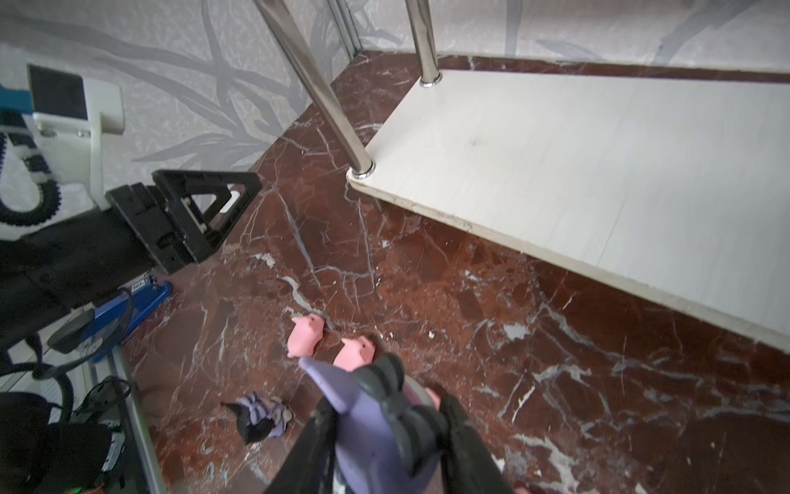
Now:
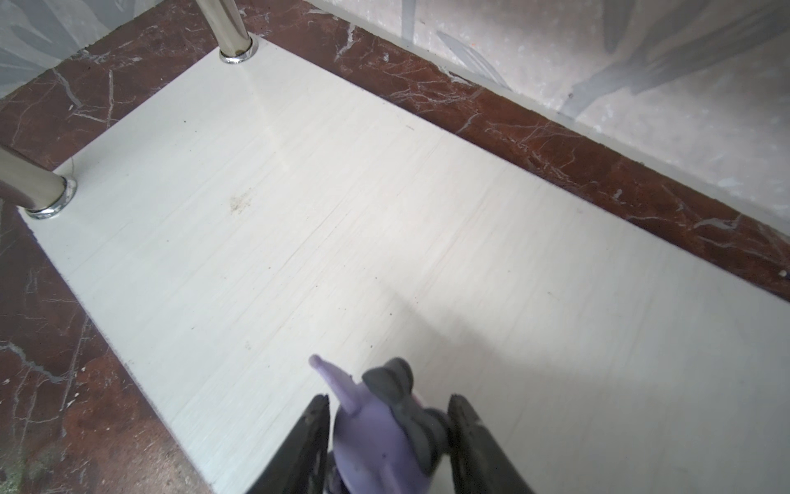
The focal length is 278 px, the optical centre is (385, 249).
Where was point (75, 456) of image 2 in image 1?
[392, 305]
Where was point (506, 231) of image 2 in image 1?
[653, 108]
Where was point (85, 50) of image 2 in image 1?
[296, 121]
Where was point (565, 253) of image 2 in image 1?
[697, 107]
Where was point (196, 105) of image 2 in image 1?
[421, 110]
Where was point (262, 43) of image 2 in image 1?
[444, 72]
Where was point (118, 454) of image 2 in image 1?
[418, 299]
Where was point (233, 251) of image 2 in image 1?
[484, 160]
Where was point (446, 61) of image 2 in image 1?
[547, 57]
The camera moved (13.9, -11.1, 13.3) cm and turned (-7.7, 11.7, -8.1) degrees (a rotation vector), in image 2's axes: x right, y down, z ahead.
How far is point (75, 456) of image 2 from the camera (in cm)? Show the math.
Match in image 1: (392, 305)
Lens distortion: small, but non-square pixels can throw off triangulation
Depth by eye ≈ 17.8 cm
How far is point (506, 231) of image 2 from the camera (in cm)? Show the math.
Match in image 1: (653, 108)
Lens distortion: small, but non-square pixels can throw off triangulation
Depth by eye ≈ 14.1 cm
